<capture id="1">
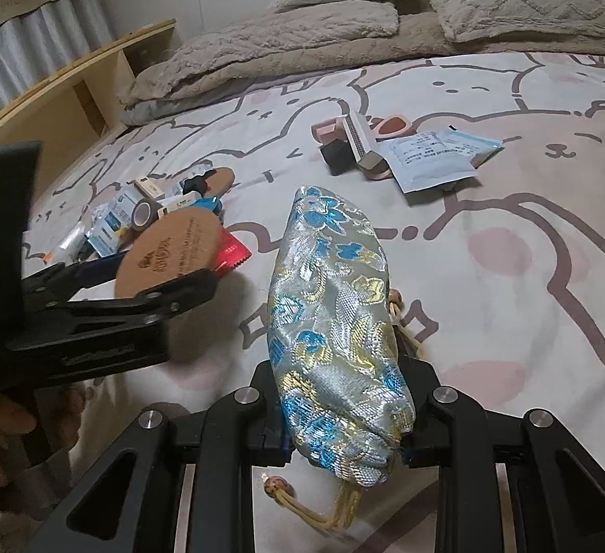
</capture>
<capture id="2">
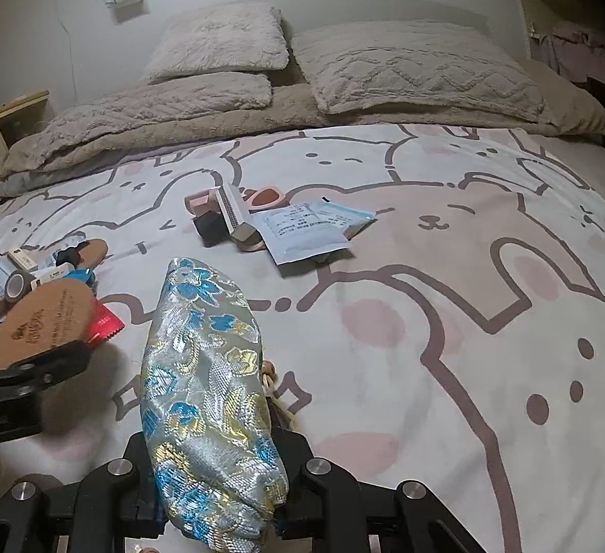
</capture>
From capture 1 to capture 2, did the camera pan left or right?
right
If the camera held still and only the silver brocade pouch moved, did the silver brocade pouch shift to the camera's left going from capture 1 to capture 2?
yes
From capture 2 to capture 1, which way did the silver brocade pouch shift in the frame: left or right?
right
